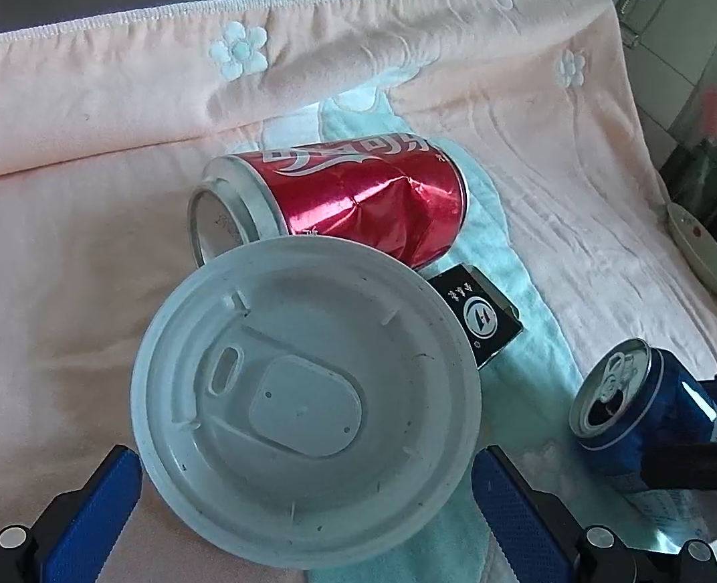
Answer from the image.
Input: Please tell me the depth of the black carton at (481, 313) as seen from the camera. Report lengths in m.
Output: 0.180 m
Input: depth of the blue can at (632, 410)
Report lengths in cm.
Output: 13.4 cm
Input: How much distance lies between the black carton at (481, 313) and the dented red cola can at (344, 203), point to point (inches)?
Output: 3.4 in
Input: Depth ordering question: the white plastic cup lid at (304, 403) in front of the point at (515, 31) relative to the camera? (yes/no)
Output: yes
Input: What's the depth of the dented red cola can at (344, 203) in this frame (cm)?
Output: 12.9 cm
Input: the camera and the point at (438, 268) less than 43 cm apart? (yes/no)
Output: yes
